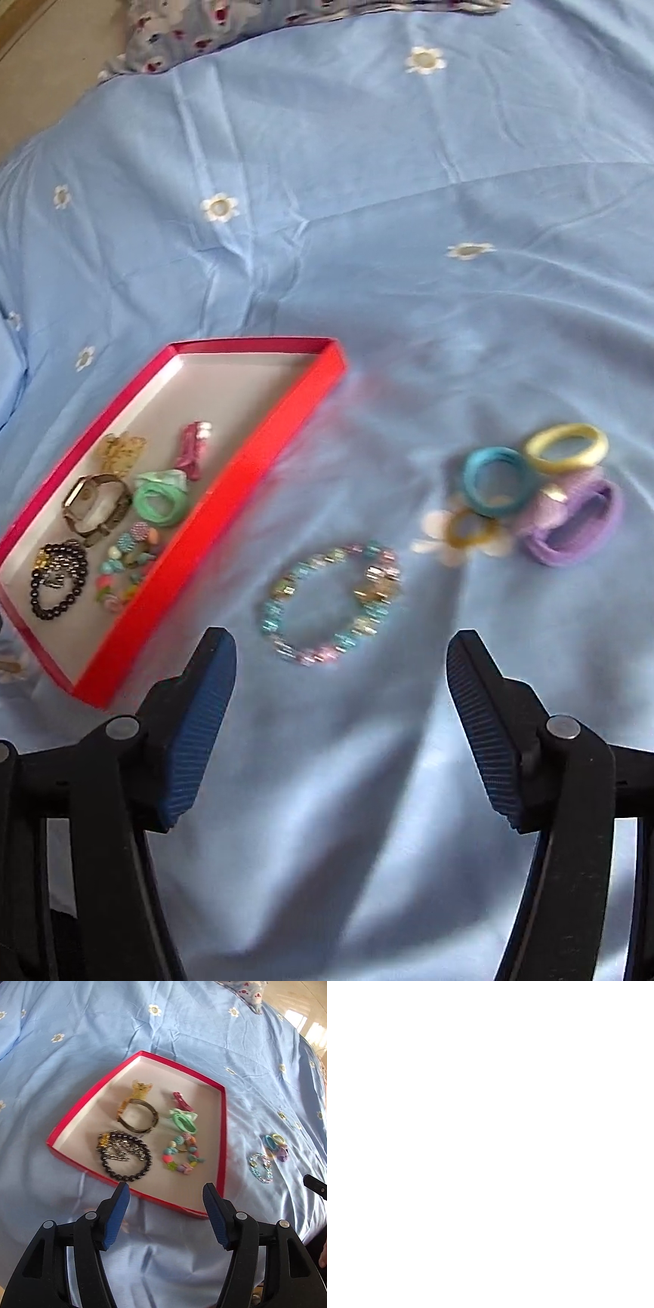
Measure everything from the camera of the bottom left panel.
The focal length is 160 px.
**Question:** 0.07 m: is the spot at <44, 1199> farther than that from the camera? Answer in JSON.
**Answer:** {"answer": true}

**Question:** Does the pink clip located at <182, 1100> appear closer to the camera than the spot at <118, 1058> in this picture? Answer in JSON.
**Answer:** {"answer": true}

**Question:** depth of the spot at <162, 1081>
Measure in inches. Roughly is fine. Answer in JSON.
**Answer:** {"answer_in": 12}

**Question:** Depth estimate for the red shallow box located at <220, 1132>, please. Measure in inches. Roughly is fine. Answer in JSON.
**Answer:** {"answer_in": 10}

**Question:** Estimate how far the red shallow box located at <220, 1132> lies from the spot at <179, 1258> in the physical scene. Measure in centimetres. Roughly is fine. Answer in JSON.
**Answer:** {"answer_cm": 20}

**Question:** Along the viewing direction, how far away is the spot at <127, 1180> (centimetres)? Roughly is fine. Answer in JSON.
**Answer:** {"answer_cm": 17}

